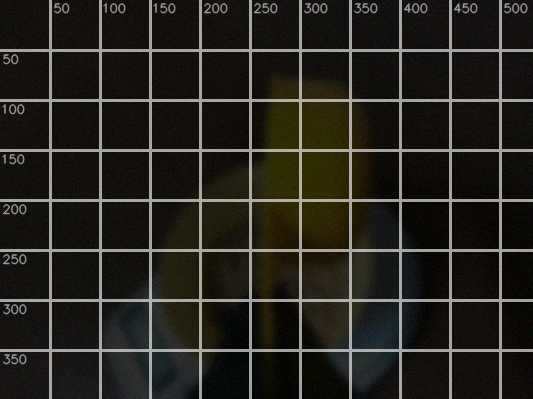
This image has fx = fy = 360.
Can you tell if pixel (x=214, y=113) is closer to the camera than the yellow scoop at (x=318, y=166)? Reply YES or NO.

NO.

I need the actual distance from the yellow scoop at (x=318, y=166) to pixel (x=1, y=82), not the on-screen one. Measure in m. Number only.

0.65

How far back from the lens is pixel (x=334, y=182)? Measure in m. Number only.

0.10

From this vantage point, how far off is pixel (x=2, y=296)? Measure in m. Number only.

0.34

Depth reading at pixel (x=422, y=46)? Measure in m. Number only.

0.34

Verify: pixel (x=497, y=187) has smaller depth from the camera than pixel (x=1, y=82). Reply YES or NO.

YES.

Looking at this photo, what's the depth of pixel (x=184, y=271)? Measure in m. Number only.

0.22

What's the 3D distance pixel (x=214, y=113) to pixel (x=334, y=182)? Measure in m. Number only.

0.30

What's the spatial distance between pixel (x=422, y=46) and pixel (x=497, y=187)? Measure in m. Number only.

0.16

